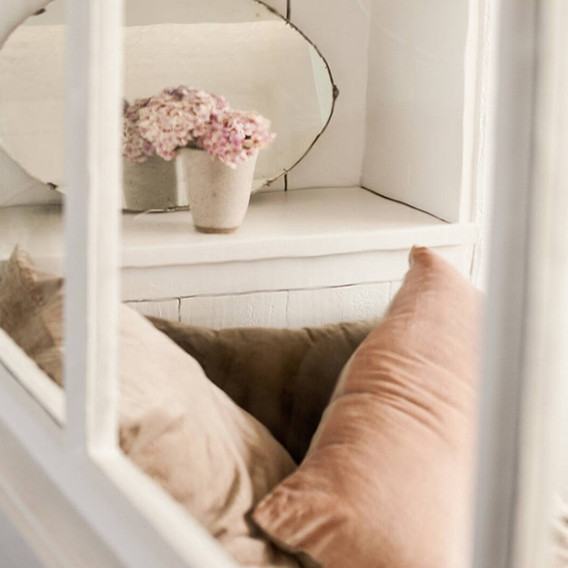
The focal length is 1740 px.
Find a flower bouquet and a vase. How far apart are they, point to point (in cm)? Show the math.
Flower bouquet: at (201, 149), depth ~ 211.2 cm
Vase: at (216, 191), depth ~ 209.1 cm
Difference in the image plane ~ 5.2 cm
Depth difference = 211.2 - 209.1 = 2.1 cm
Straight-line distance = sqrt(difference in the image plane**2 + depth difference**2) = sqrt(5.2**2 + 2.1**2) = 5.6 cm
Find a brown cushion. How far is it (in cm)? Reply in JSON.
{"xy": [273, 369], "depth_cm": 200.7}
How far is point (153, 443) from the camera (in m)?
2.19
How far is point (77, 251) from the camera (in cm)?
226.3
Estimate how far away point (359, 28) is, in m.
1.87
